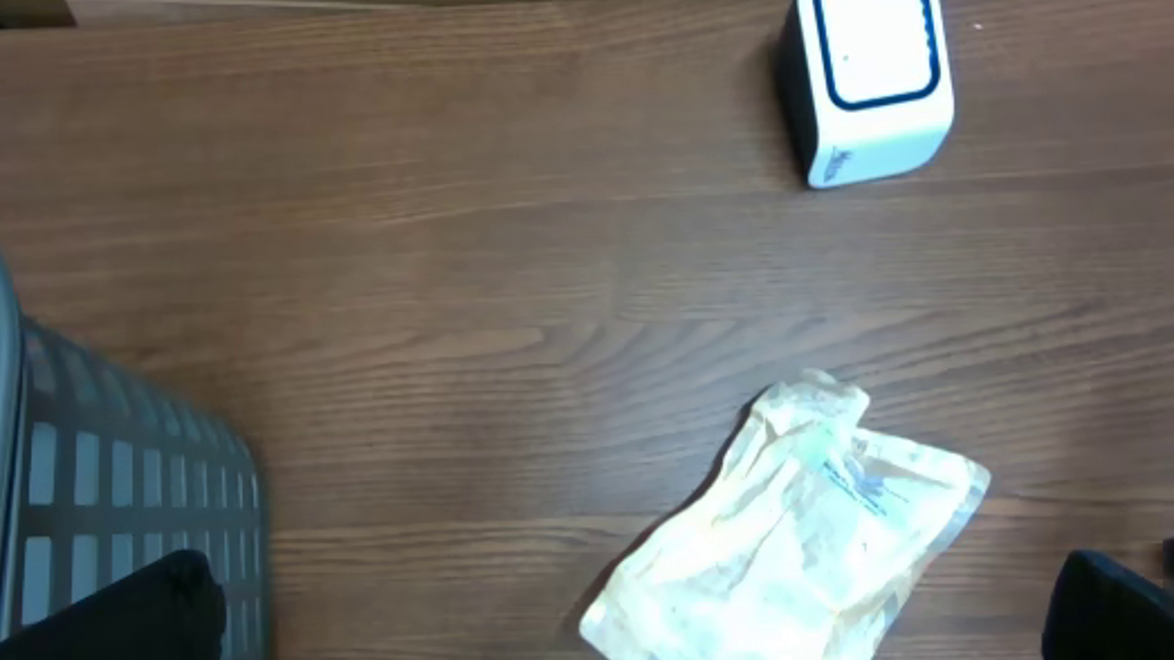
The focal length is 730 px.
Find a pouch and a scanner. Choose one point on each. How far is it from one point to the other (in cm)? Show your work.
Pouch: at (791, 569), depth ≈ 42.4 cm
Scanner: at (872, 57), depth ≈ 45.1 cm
Difference in the image plane ≈ 31.5 cm
Depth difference = 45.1 − 42.4 = 2.7 cm
Distance = √(difference in the image plane² + depth difference²) = √(31.5² + 2.7²) = 31.6 cm
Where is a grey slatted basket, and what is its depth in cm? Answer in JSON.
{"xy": [5, 495], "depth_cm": 19.4}
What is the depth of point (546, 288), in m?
0.50
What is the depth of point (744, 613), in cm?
41.8
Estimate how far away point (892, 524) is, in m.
0.42
